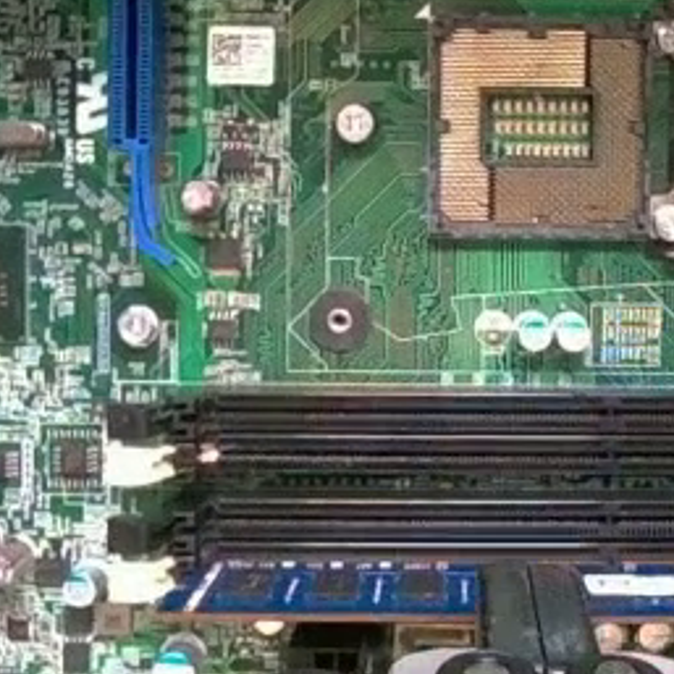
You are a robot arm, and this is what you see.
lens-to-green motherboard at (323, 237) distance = 203 millimetres
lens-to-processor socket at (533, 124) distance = 202 millimetres
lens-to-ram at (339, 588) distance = 188 millimetres
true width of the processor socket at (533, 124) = 39 millimetres
